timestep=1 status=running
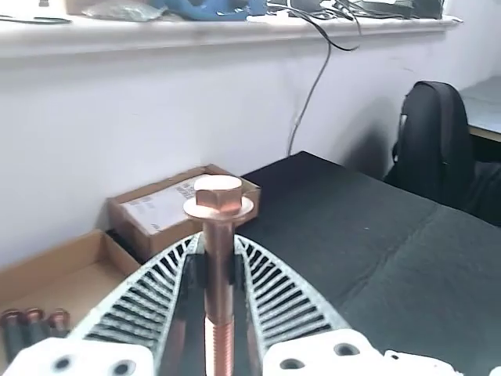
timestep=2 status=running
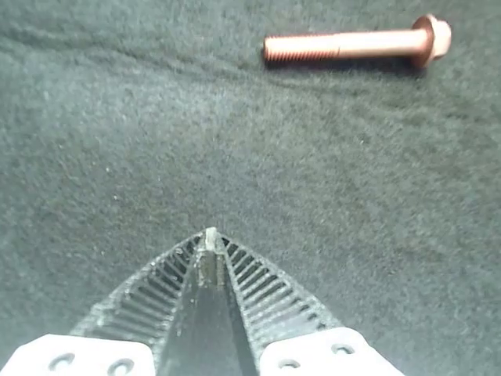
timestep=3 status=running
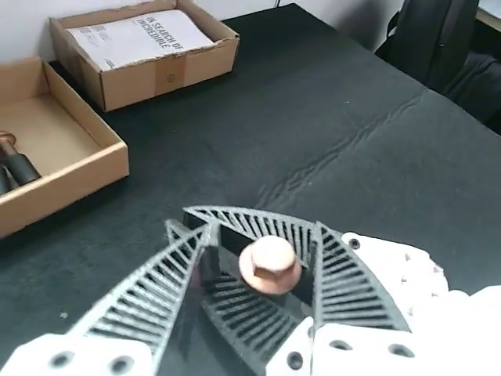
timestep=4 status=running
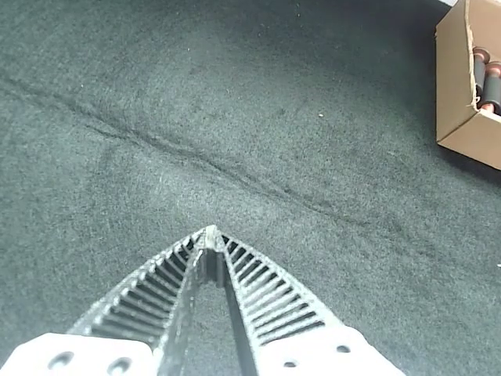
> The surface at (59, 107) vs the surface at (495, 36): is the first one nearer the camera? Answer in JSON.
{"answer": true}
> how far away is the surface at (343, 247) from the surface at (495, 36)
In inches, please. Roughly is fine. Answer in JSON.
{"answer_in": 11}
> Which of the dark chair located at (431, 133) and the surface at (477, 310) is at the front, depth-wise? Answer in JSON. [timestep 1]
{"answer": "surface at (477, 310)"}
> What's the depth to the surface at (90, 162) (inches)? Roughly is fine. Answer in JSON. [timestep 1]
{"answer_in": 18}
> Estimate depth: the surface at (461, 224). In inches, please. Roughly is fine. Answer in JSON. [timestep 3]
{"answer_in": 15}
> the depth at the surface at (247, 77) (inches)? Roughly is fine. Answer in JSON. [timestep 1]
{"answer_in": 25}
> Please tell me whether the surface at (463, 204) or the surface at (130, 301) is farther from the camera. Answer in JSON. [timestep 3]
{"answer": "surface at (463, 204)"}
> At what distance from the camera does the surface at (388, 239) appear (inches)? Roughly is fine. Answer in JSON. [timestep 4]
{"answer_in": 8}
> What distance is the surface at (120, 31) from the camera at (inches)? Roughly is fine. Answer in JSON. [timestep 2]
{"answer_in": 6}
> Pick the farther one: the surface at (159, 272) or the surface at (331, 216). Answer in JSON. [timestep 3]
{"answer": "surface at (331, 216)"}
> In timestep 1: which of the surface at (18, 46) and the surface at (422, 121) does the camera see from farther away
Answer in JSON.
{"answer": "surface at (422, 121)"}
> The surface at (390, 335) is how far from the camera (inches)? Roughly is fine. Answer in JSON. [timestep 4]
{"answer_in": 7}
